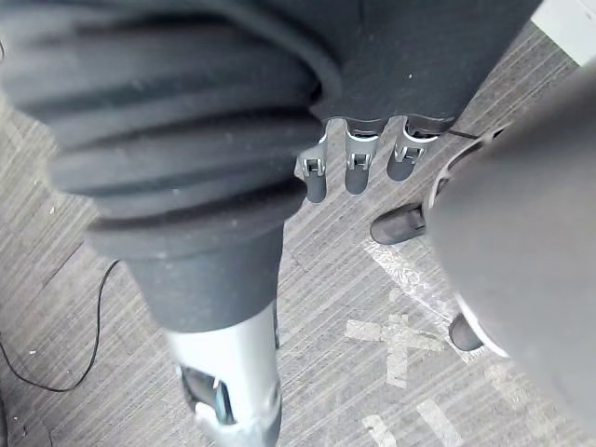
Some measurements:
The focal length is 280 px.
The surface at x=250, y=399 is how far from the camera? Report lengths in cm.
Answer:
8.7 centimetres
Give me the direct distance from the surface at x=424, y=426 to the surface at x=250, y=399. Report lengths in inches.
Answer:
28.1 inches
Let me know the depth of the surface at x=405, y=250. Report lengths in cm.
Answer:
59.2 centimetres
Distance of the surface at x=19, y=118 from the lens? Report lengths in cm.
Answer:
83.2 centimetres
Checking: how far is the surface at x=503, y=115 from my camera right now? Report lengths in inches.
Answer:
20.6 inches
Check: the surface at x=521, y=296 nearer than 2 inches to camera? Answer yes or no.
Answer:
no
